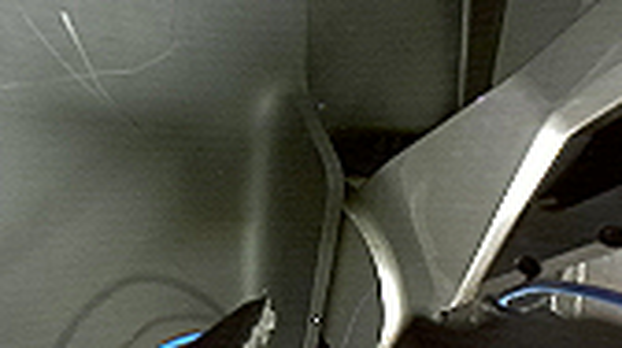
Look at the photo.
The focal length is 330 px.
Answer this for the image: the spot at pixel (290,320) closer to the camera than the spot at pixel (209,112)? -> no
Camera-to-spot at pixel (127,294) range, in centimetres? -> around 19.0 cm
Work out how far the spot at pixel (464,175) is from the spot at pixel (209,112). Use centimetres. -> around 13.4 cm
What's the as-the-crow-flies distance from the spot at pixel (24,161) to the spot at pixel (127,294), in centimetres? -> around 8.8 cm
